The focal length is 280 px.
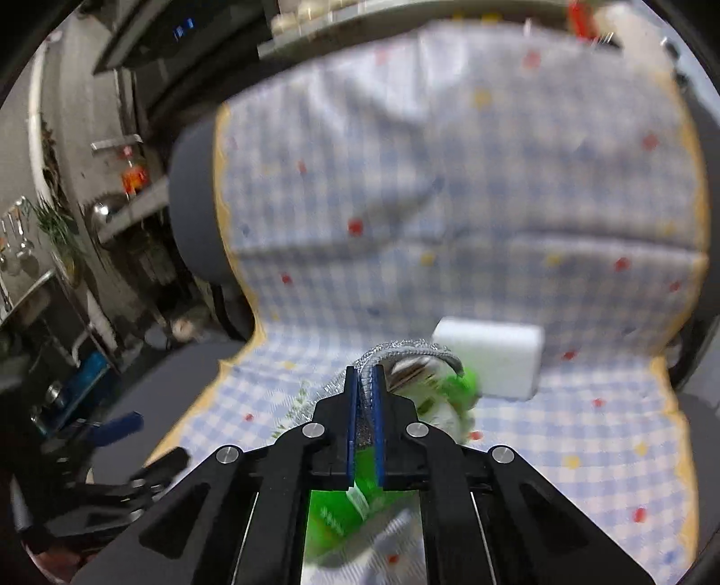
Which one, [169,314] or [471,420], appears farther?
[169,314]

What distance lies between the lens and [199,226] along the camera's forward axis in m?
0.351

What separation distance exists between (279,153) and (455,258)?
0.219 meters

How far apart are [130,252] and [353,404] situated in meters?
1.420

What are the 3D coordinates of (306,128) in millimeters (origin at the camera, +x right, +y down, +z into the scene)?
(-60, -187, 244)

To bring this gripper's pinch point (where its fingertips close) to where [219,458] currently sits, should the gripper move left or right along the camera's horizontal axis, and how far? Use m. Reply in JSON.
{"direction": "left", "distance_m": 0.041}

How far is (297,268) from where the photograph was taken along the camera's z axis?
0.319 metres

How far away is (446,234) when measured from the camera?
218 millimetres

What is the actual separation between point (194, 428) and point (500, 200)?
386mm

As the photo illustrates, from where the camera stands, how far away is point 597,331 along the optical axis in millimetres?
205

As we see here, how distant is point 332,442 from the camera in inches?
2.98

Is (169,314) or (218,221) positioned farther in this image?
(169,314)

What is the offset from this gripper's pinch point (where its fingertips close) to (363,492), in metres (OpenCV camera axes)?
(-0.001, 0.069, 0.003)

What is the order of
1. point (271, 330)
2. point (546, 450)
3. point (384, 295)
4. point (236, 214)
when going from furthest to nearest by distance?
1. point (271, 330)
2. point (236, 214)
3. point (384, 295)
4. point (546, 450)

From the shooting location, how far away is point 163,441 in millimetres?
240

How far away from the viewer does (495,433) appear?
0.673 ft

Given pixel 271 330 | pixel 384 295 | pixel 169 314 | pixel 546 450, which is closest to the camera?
pixel 546 450

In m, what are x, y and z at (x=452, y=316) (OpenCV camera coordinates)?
(0.087, 0.010, 0.262)

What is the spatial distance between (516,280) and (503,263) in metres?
0.020

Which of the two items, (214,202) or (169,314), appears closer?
(214,202)

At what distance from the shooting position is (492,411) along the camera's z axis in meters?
0.226

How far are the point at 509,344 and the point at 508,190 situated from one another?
129mm

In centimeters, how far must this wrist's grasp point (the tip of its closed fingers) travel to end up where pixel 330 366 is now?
20.5

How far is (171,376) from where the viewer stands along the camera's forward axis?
341 mm

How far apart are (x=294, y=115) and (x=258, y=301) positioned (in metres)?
0.256

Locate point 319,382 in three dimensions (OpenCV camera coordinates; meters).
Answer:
(-0.049, 0.084, 0.301)

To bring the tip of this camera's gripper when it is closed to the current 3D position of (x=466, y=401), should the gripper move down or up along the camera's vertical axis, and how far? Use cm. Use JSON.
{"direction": "down", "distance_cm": 4.5}
